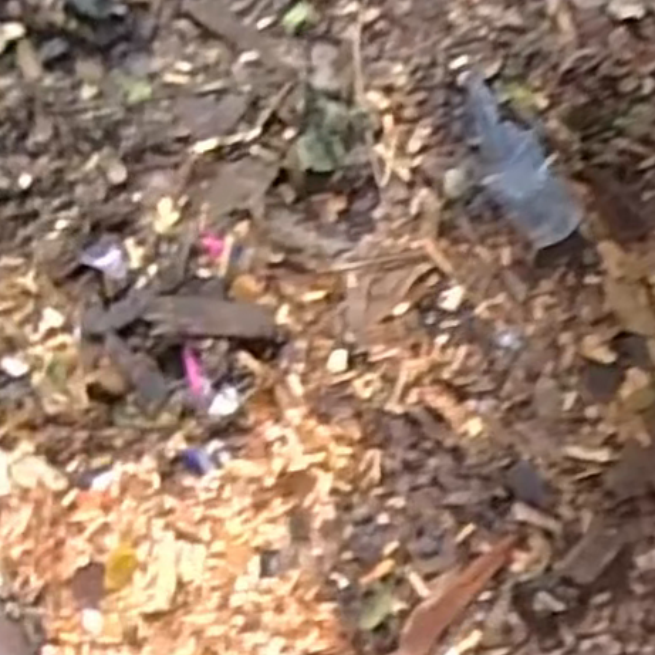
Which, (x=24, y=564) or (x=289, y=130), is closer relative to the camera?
(x=24, y=564)

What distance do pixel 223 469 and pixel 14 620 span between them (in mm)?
163

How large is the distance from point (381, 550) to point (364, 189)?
0.260 meters

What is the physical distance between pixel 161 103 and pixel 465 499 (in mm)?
362

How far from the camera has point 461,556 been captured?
65.5cm

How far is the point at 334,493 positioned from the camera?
64.6 centimetres

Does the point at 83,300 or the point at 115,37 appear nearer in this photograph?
the point at 83,300

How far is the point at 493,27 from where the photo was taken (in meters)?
0.775

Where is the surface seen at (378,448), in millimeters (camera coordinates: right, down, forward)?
(34, 82, 665)

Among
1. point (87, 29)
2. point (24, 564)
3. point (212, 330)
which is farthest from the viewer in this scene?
point (87, 29)

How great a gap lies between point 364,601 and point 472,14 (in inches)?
17.92

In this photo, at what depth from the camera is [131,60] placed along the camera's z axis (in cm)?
73.3

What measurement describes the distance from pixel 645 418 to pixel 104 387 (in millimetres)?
373

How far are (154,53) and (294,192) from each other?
160mm

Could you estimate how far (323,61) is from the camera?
2.452ft

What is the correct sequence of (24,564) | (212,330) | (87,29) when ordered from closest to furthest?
1. (24,564)
2. (212,330)
3. (87,29)

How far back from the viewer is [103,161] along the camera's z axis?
2.285 feet

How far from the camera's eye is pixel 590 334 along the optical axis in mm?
715

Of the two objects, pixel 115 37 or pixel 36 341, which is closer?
pixel 36 341

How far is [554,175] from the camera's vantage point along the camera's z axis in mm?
739

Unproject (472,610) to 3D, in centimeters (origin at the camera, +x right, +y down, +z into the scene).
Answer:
(9.3, 18.3, 64.0)

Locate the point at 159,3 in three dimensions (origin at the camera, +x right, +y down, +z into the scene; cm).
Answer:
(-13.0, -25.0, 74.2)

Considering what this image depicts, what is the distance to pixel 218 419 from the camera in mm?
641
